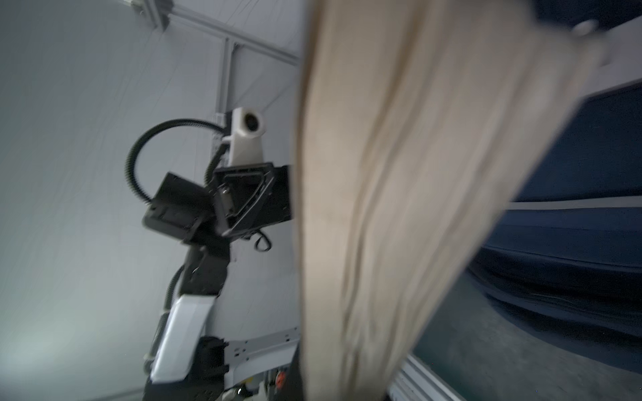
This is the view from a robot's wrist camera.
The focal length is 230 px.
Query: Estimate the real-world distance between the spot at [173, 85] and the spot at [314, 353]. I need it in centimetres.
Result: 78.8
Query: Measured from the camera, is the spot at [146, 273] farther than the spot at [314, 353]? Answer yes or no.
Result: yes
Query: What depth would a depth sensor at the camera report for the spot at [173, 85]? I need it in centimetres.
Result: 63.3
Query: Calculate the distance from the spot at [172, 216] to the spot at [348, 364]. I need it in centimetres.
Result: 29.2
